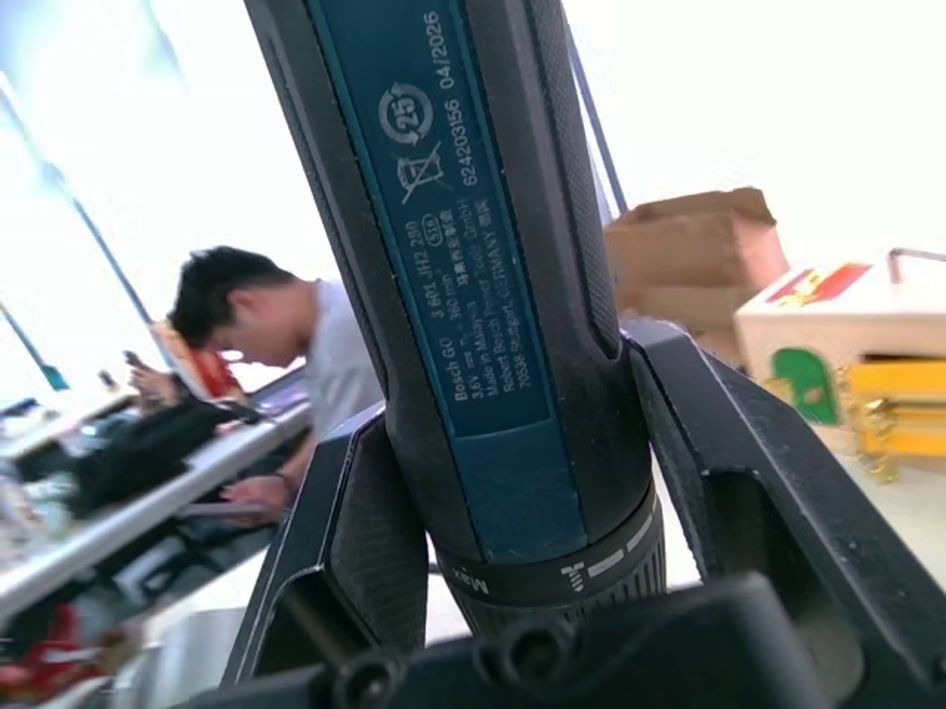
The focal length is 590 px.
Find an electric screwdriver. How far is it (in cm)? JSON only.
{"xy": [432, 110], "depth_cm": 5.9}
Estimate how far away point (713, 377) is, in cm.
6.8
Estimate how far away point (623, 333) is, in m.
0.08
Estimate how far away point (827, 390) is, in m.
0.40
